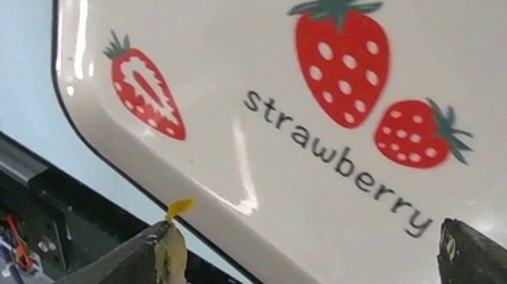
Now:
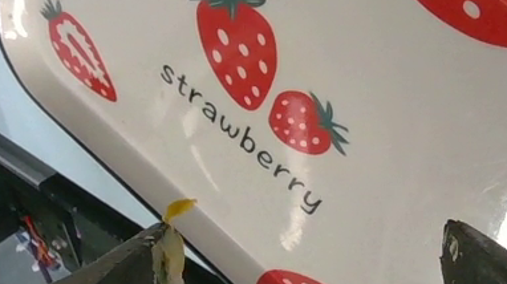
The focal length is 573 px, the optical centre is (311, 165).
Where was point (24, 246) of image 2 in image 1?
out of view
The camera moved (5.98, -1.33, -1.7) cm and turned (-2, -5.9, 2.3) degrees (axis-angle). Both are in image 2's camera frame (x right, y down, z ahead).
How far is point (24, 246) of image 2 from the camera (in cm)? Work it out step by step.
Match in image 1: out of view, so can't triangulate
Estimated depth ~ 62.4 cm
